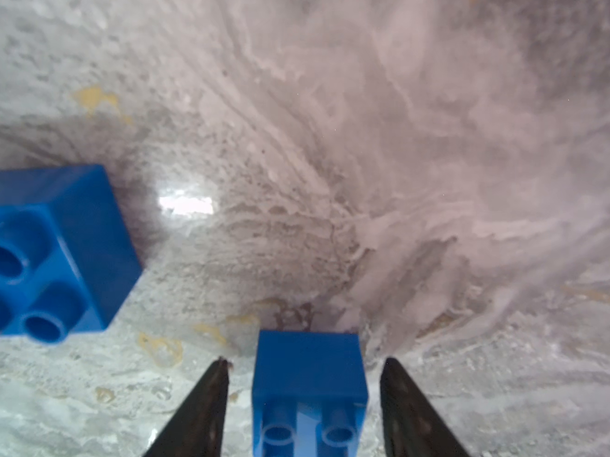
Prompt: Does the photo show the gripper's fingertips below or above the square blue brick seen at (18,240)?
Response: below

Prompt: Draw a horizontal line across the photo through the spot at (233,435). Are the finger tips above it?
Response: yes

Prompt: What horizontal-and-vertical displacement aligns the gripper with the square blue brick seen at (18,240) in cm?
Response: left by 5.1 centimeters and up by 5.7 centimeters

